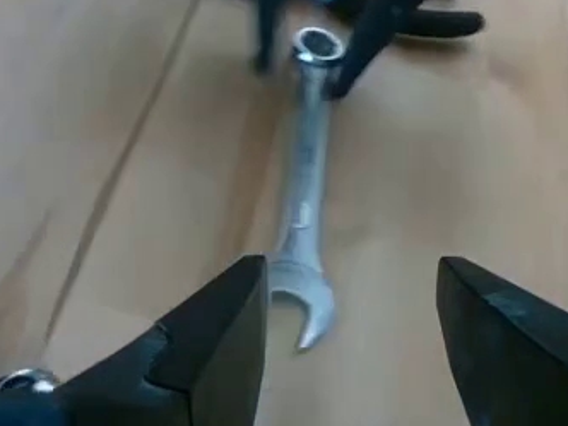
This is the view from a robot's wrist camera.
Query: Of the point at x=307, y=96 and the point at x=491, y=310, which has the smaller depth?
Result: The point at x=491, y=310
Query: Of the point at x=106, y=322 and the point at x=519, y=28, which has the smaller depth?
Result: The point at x=106, y=322
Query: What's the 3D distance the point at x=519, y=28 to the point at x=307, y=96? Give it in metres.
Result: 0.134m
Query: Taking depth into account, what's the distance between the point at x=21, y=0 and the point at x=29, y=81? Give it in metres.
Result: 0.039m
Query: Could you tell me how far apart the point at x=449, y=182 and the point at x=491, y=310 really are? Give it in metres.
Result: 0.132m
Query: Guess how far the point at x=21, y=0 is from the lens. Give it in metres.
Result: 0.201m
